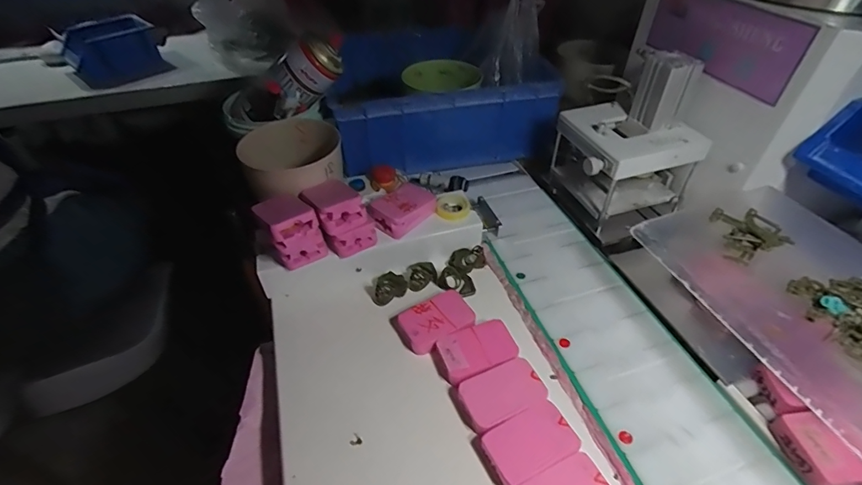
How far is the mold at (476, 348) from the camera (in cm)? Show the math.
Edge pixels: (437, 367), (510, 334)
Real size ≈ 7.8 cm
Size in the image = √((510 - 437)² + (367 - 334)²) = 80 px
Focal length ≈ 420 px
Distance = focal length × real size / size in the image = 420 × 7.8 / 80 = 41.0 cm
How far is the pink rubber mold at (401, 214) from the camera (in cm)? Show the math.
Edge pixels: (377, 227), (428, 190)
Real size ≈ 7.3 cm
Size in the image = √((428 - 377)² + (227 - 190)²) = 63 px
Distance = focal length × real size / size in the image = 420 × 7.3 / 63 = 48.7 cm
